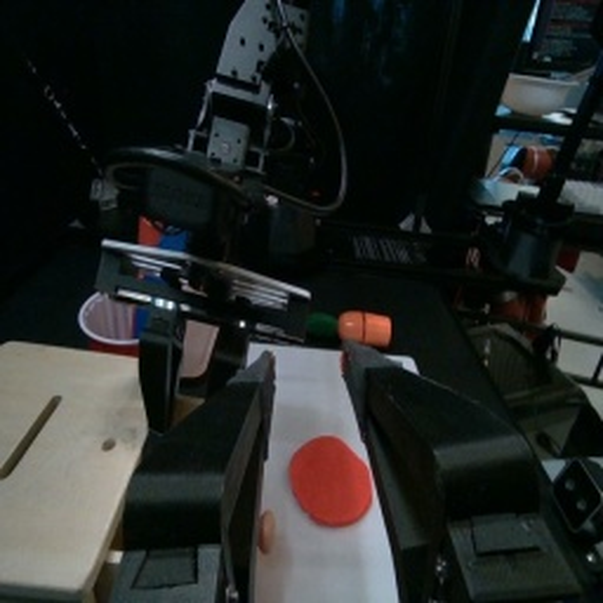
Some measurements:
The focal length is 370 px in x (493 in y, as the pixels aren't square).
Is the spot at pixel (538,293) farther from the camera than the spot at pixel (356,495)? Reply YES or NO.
YES
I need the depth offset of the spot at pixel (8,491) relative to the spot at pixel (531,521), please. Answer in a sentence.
Relative to the spot at pixel (531,521), the spot at pixel (8,491) is further back by 5.5in.
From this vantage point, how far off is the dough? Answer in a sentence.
The estimated depth of the dough from the camera is 14.1in.
